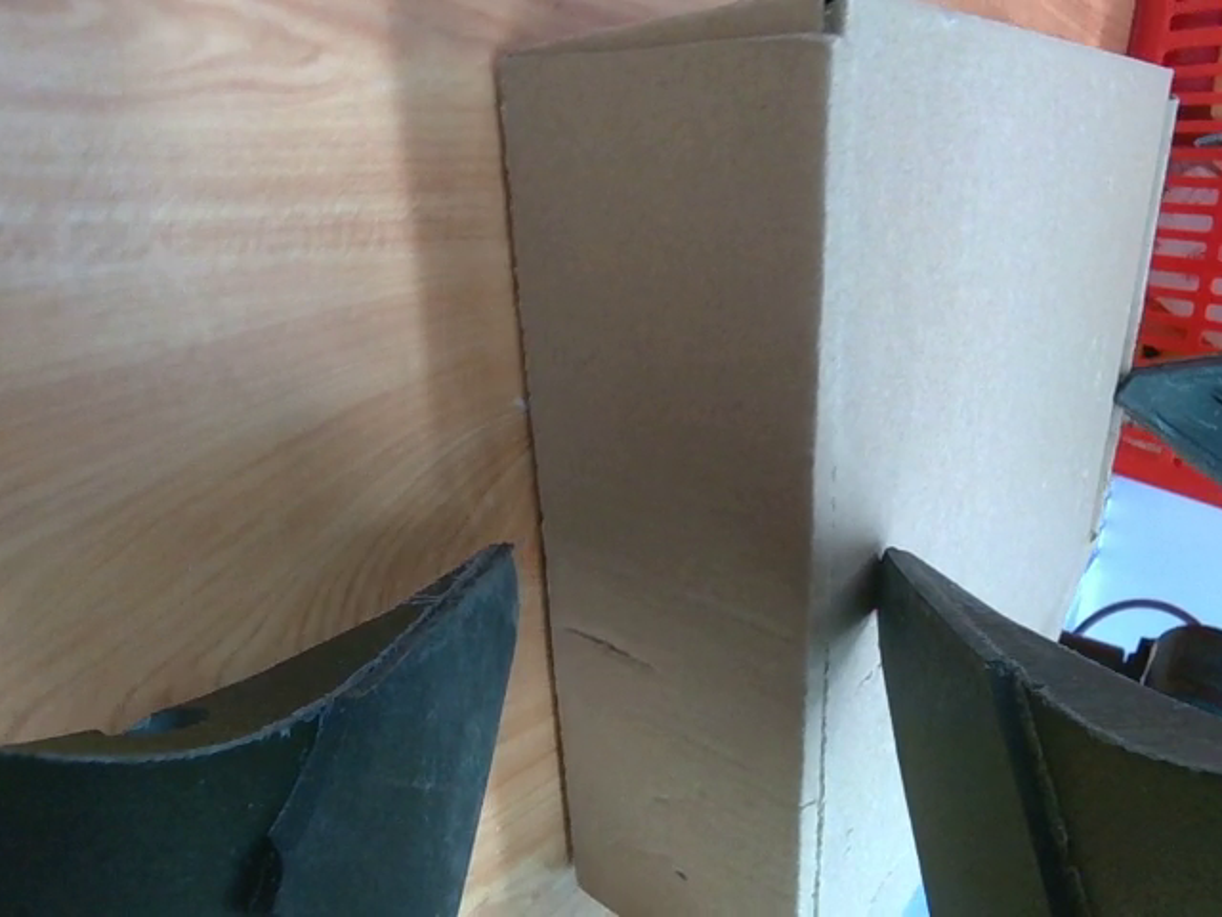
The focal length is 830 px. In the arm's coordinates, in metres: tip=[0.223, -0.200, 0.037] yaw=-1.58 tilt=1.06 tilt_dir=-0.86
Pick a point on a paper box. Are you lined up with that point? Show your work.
Paper box: pixel (837, 186)
Spot straight below the gripper: (694, 562)
Gap right in the image ~ -0.013 m, after correcting for the viewing angle (in raw pixels, the point is right of the landing spot)
Gap up in the image ~ 0.063 m
Image right, in the arm's axes = (cos(yaw), sin(yaw)) = (cos(-1.58), sin(-1.58)) = (-0.009, -1.000)
Image up, in the arm's axes = (-sin(yaw), cos(yaw)) = (1.000, -0.009)
Move = gap right * image right + gap up * image up = -0.013 * (-0.009, -1.000) + 0.063 * (1.000, -0.009) = (0.063, 0.012) m
New position = tip + move = (0.223, -0.200) + (0.063, 0.012) = (0.286, -0.188) m
Length of the move = sqrt(0.063**2 + 0.012**2) = 0.064 m
Lined up (within 0.02 m)? 0.064 >= 0.02, so no
